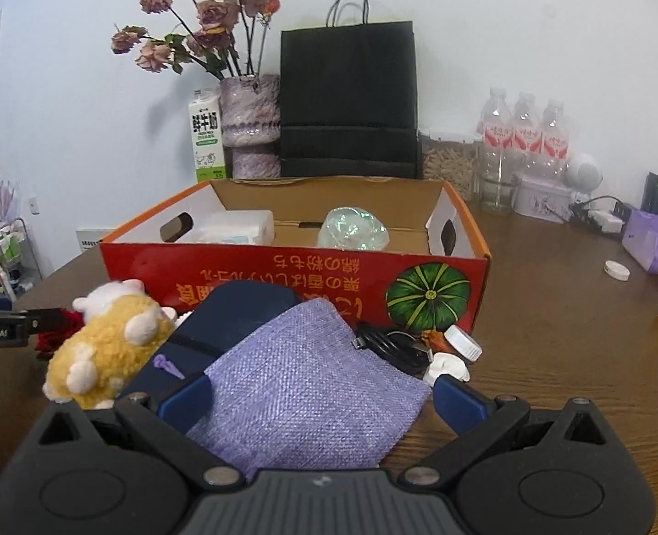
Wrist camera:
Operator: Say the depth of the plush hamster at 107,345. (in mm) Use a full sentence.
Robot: In this image, the depth of the plush hamster at 107,345 is roughly 175 mm.
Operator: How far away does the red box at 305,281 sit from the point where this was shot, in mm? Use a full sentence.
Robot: Along the camera's viewing axis, the red box at 305,281 is 241 mm out.
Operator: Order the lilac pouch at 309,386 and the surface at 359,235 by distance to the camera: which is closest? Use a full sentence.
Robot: Of the lilac pouch at 309,386 and the surface at 359,235, nearest the camera position is the lilac pouch at 309,386.
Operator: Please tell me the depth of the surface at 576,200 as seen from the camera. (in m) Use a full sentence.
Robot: The camera is separated from the surface at 576,200 by 0.545 m.
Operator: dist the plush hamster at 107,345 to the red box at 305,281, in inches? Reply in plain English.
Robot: Straight-line distance, the plush hamster at 107,345 to the red box at 305,281: 5.6 in.
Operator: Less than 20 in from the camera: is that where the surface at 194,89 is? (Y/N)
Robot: N
